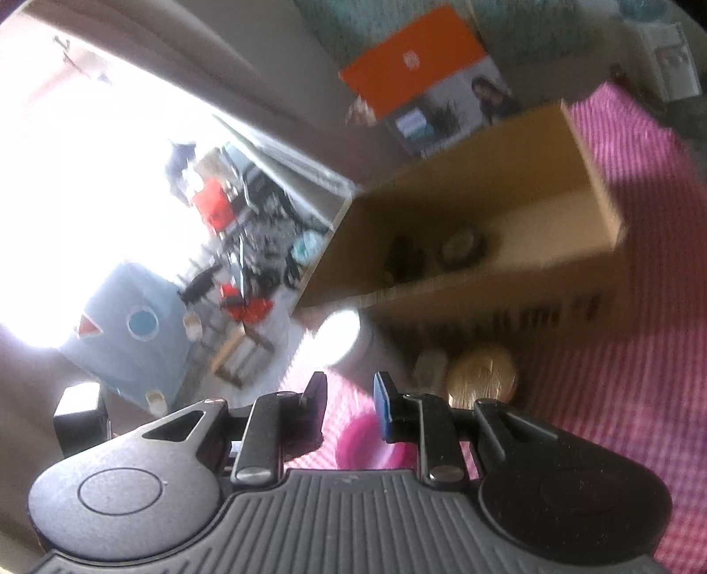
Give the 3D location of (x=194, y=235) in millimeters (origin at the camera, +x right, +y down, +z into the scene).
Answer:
(-1090, -459, 2094)

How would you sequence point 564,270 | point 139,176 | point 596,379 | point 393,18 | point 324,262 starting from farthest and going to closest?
1. point 139,176
2. point 393,18
3. point 324,262
4. point 596,379
5. point 564,270

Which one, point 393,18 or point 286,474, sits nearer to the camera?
point 286,474

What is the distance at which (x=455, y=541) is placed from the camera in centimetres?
4.1

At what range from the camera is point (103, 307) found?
1611 mm

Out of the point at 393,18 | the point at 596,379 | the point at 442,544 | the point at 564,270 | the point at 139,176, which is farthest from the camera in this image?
the point at 139,176

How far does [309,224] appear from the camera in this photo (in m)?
1.73

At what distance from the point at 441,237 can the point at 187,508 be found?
1.367 ft

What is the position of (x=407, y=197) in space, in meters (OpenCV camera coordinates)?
(0.071, -0.131, 0.398)

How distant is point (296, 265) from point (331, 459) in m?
1.48

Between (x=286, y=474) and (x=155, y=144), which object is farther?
(x=155, y=144)

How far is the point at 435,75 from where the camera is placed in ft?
2.55

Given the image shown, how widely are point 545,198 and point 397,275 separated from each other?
0.21 m

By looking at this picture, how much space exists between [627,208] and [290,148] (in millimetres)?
1172

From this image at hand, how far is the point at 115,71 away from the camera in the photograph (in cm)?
166.0

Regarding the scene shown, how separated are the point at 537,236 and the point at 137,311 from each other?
211.8 cm

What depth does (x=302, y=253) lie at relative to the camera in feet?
5.64

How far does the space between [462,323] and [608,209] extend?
13.0 centimetres

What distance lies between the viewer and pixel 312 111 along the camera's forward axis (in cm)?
118.5

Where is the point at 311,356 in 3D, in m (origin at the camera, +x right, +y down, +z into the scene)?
(-0.056, 0.079, 0.462)

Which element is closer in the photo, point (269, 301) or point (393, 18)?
point (393, 18)

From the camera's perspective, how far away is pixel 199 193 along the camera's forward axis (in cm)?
174.0

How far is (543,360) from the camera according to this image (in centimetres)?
22.6
